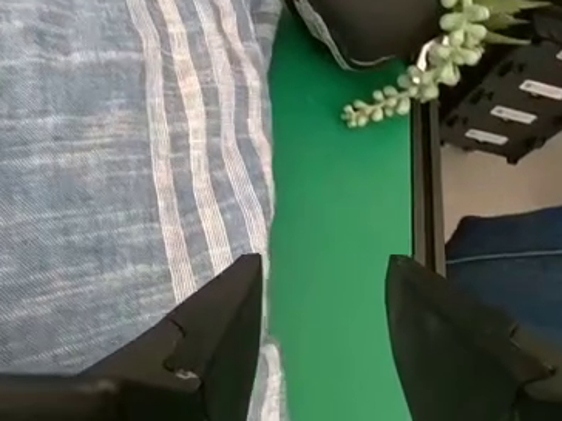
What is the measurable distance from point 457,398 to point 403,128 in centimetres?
26.2

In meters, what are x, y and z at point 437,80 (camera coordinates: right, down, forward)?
(0.091, -0.076, 0.292)

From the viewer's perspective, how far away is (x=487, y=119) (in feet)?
1.638

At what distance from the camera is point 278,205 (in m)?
0.274

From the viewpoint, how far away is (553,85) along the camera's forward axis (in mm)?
450

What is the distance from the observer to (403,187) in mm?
301

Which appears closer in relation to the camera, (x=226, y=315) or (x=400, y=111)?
(x=226, y=315)

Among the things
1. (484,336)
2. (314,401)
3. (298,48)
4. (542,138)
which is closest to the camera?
(484,336)

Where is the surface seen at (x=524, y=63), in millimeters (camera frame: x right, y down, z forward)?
(207, -126, 427)

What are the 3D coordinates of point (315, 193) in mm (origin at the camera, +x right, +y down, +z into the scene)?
(19, -10, 283)

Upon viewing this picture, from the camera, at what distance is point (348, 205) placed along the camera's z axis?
0.938 feet

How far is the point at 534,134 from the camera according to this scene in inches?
20.36

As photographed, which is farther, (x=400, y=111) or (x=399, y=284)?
(x=400, y=111)

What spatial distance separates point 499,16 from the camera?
291 mm

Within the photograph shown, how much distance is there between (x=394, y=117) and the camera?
0.319 m

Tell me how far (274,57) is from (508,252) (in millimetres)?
340

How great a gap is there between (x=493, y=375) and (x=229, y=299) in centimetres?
3.9

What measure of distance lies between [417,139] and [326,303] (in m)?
0.126

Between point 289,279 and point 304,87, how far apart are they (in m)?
0.124

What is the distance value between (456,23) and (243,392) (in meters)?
0.245

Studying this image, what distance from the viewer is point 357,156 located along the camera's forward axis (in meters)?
0.300

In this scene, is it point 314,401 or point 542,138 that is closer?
point 314,401

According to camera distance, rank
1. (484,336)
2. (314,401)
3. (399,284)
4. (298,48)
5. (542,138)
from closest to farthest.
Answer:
(484,336) < (399,284) < (314,401) < (298,48) < (542,138)
